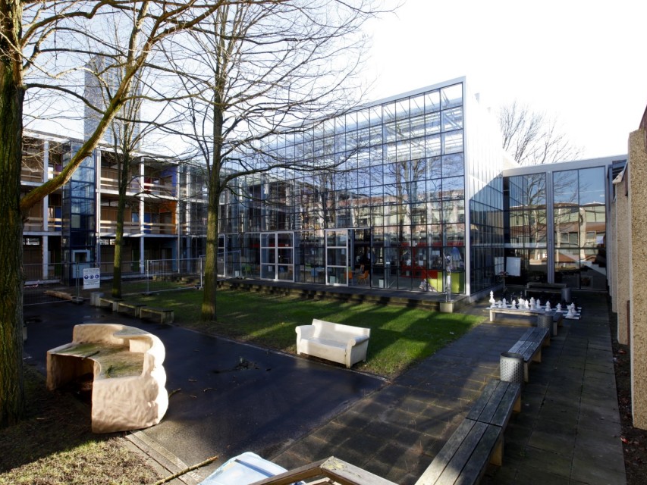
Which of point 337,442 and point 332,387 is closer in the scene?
point 337,442

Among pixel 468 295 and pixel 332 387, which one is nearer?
pixel 332 387

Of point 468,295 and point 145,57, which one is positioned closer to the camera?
point 145,57

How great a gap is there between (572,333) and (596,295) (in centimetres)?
963

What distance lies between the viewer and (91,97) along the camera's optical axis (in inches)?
570

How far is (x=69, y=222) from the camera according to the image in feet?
79.7

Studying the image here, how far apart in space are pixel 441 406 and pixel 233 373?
12.7ft

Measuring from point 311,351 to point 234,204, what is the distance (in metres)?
17.5

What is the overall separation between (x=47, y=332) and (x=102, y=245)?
21491 mm

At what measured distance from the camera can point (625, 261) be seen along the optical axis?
9592 millimetres

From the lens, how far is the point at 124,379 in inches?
189

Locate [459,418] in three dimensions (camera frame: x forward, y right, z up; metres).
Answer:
(5.23, 1.91, -2.49)

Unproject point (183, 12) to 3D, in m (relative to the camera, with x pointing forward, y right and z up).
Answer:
(4.78, -1.84, 3.03)

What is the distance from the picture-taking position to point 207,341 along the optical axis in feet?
31.4

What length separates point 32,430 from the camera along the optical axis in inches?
184

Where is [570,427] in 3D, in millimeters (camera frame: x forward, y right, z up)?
(5000, 3294, -2482)

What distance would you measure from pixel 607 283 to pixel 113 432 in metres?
22.1

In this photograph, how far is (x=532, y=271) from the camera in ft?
69.8

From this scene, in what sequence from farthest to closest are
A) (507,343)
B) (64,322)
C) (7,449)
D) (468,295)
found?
(468,295) > (64,322) > (507,343) > (7,449)

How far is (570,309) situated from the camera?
1299 cm

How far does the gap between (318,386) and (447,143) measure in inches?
526

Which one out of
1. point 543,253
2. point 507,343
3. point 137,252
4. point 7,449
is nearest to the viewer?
point 7,449

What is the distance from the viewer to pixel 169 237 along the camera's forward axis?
3205 cm
